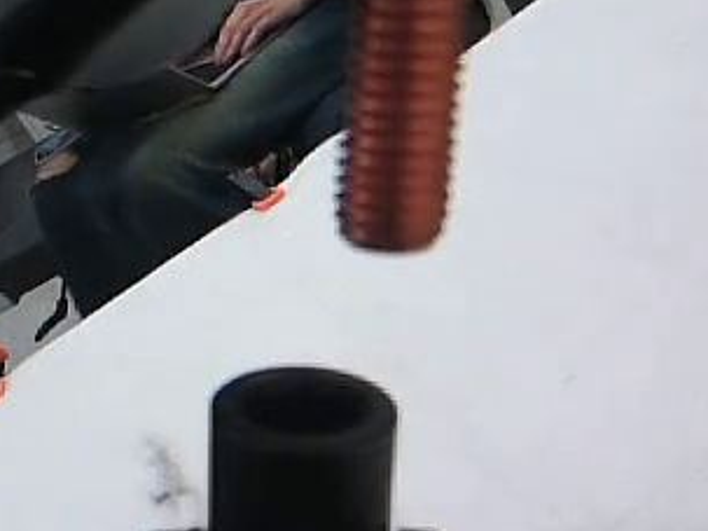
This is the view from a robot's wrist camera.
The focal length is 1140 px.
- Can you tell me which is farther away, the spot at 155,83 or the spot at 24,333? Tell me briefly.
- The more distant is the spot at 24,333.
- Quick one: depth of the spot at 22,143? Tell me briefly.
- The spot at 22,143 sits about 2.21 m away.
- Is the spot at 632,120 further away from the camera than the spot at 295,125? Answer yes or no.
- No
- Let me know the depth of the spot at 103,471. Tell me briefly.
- 0.53 m from the camera.
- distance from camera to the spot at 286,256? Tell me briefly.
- Somewhere near 0.62 m.
